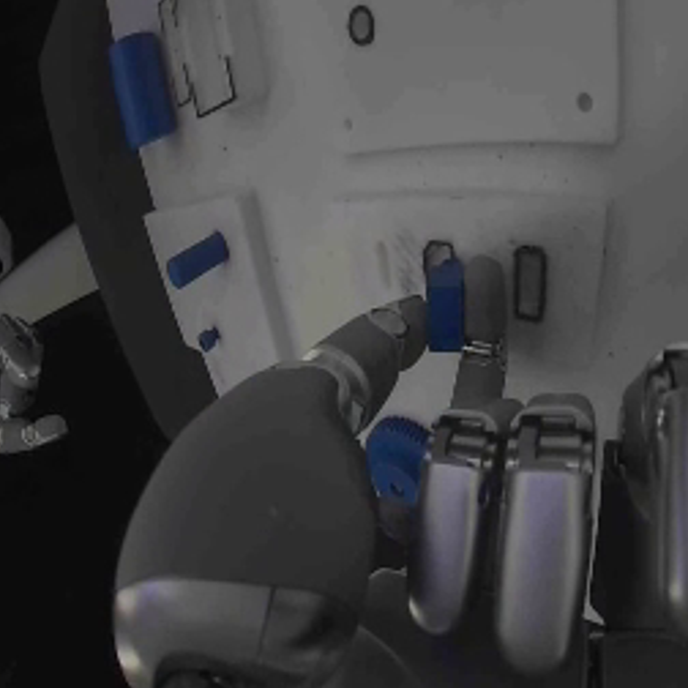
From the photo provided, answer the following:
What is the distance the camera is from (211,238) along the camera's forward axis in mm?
224

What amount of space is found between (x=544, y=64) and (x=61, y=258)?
1663 millimetres

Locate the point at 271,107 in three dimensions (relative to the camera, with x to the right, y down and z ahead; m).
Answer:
(-0.039, -0.096, 0.177)

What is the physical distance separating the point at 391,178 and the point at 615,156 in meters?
0.09

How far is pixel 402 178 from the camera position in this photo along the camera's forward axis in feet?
0.49

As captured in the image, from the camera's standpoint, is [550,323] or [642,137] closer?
[642,137]

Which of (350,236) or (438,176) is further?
(350,236)

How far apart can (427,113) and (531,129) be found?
0.122 ft

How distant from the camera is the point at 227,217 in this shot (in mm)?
217

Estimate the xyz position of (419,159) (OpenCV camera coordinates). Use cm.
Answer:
(2.9, -5.9, 14.0)

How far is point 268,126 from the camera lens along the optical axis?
18.4 cm

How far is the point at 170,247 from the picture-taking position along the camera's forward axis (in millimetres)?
285

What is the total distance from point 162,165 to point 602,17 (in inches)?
11.55

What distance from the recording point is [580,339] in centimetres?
11.8

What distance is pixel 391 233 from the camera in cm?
15.4

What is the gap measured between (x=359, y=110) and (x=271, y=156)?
0.229 ft

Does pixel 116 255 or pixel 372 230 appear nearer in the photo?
pixel 372 230

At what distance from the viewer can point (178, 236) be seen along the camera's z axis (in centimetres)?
26.7

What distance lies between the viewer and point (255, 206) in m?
0.21

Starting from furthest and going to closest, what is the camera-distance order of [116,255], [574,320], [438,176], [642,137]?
1. [116,255]
2. [438,176]
3. [574,320]
4. [642,137]

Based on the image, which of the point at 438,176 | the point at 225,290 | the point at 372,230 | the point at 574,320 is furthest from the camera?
the point at 225,290

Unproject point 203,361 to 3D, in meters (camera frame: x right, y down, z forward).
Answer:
(-0.151, 0.014, 0.388)

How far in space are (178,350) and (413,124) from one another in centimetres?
38.0
